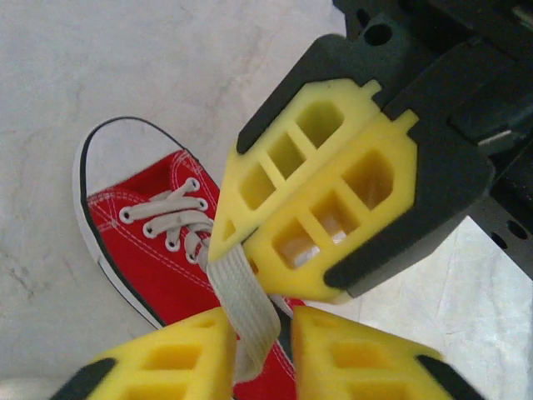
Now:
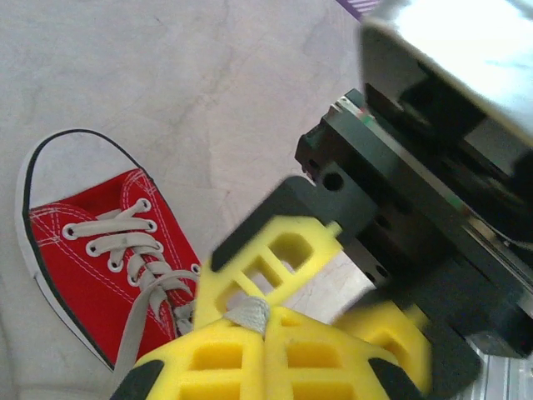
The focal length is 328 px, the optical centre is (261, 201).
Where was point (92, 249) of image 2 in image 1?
[149, 230]
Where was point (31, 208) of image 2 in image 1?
[88, 196]
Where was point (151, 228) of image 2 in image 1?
[203, 206]
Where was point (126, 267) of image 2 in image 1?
[183, 246]
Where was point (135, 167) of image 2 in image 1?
[179, 148]
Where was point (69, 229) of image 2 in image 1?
[125, 213]
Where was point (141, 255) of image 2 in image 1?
[196, 232]
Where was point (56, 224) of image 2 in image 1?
[112, 209]
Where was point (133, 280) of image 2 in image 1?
[192, 257]
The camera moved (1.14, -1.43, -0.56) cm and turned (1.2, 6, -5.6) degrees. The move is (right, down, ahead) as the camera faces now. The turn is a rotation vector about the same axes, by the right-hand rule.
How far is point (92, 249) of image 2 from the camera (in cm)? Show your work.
In image 1: (149, 230)
Lens distortion: small
With the camera's turn undone = (149, 230) rotated by (-1.2, -6, 5.6) degrees = (106, 225)
Parallax in y = 225 - 249 = -24 px
Pixels from centre = 225 - 201 = 24 px
Depth = (focal length * move down - pixels from centre * move ahead) / parallax = (328 * (-1.43) - 24 * (-0.56)) / (-24) = (-469.04 - (-13.44)) / (-24) = -455.6 / (-24) = 19.0 cm
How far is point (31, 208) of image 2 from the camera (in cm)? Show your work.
In image 1: (88, 196)
Lens distortion: small
With the camera's turn undone = (88, 196) rotated by (-1.2, -6, 5.6) degrees = (43, 183)
Parallax in y = 183 - 208 = -25 px
Pixels from centre = 183 - 201 = -18 px
Depth = (focal length * move down - pixels from centre * move ahead) / parallax = (328 * (-1.43) - (-18) * (-0.56)) / (-25) = (-469.04 - 10.08) / (-25) = -479.12 / (-25) = 19.2 cm
